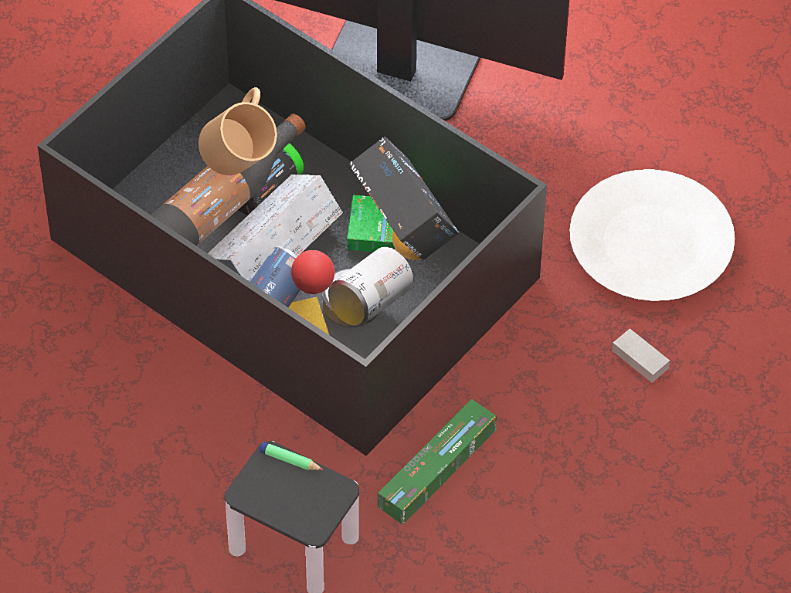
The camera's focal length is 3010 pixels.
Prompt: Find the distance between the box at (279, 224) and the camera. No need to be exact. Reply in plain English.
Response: Somewhere near 4.3 meters.

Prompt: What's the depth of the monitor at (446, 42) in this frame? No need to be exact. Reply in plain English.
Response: 4.5 meters, roughly.

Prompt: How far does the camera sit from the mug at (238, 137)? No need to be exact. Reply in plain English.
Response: The depth is 4.3 meters.

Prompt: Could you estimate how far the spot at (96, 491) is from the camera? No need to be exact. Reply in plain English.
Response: The camera is 4.2 meters from the spot at (96, 491).

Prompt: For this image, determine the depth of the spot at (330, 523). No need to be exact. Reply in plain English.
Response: Around 4.0 meters.

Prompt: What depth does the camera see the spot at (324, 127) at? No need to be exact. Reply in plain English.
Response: The spot at (324, 127) sits about 4.5 meters away.

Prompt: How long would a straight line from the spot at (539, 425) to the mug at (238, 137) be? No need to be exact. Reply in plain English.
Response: 0.6 meters

